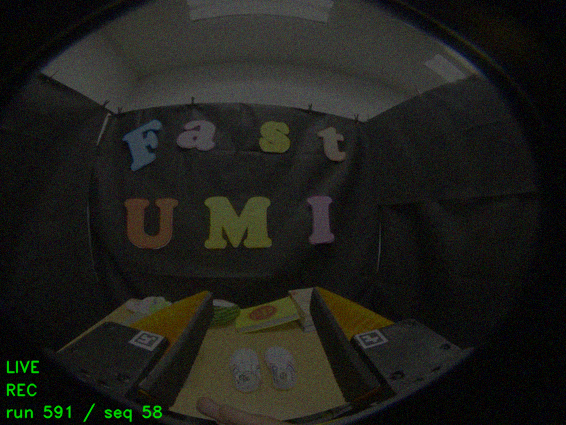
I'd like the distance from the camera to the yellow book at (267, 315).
Maybe 27.8 inches.
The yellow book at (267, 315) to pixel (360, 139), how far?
Roughly 51.4 inches in a straight line.
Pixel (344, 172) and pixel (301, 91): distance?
29.4 inches or so.
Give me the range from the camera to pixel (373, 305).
Approximately 41.9 inches.
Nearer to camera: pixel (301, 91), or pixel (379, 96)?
Looks like pixel (301, 91).
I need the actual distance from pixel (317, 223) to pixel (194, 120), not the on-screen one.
That's roughly 39.7 inches.
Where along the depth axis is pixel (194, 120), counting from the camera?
I'd estimate 36.0 inches.
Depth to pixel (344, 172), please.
It's 42.7 inches away.
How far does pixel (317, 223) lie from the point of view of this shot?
Looks like 41.4 inches.
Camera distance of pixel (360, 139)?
About 45.0 inches from the camera.
